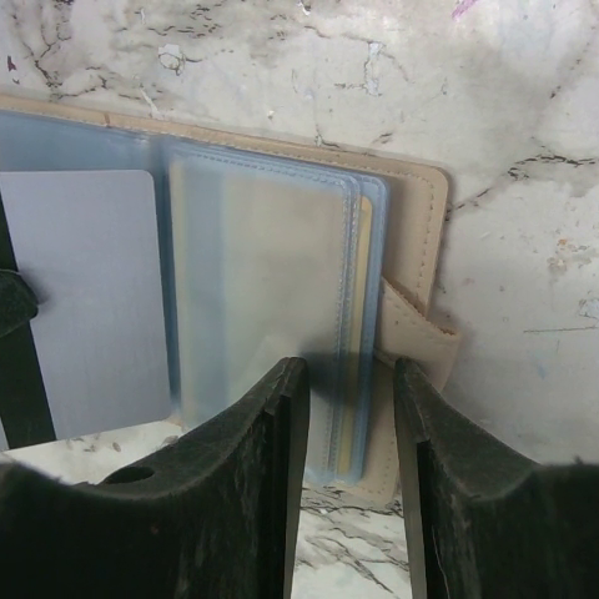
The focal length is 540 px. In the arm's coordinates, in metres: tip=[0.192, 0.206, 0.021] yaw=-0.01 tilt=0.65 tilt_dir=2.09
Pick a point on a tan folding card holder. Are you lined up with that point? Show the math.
Tan folding card holder: at (411, 337)
Spot straight below the gripper: (350, 370)
Offset right in the image ≈ 0.015 m
Offset up in the image ≈ 0.010 m
Image right, in the arm's axes = (cos(yaw), sin(yaw)) = (cos(-0.01), sin(-0.01)) = (1.000, -0.010)
Image up, in the arm's axes = (-sin(yaw), cos(yaw)) = (0.010, 1.000)
Move = offset right · image right + offset up · image up = 0.015 · (1.000, -0.010) + 0.010 · (0.010, 1.000) = (0.015, 0.010) m
Target = tip + move = (0.192, 0.206) + (0.015, 0.010) = (0.207, 0.216) m
Length of the move = √(0.015² + 0.010²) = 0.018 m
Lined up (within 0.02 m)? 0.018 < 0.02, so yes
